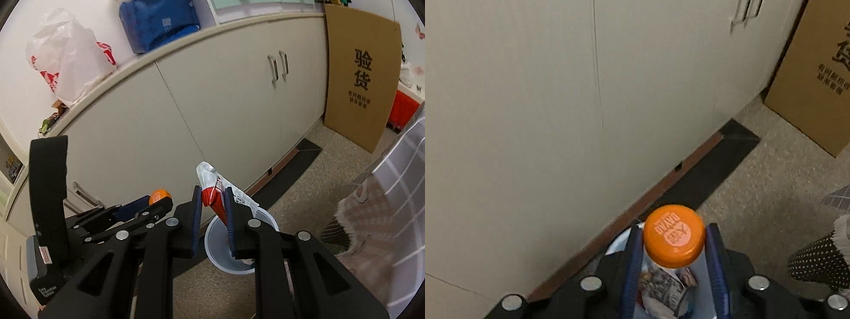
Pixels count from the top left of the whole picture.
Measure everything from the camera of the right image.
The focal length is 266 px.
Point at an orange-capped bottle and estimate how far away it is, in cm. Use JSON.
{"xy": [673, 241], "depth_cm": 11.1}
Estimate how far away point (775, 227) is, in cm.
82.3
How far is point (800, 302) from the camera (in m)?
0.07
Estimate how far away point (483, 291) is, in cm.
39.1
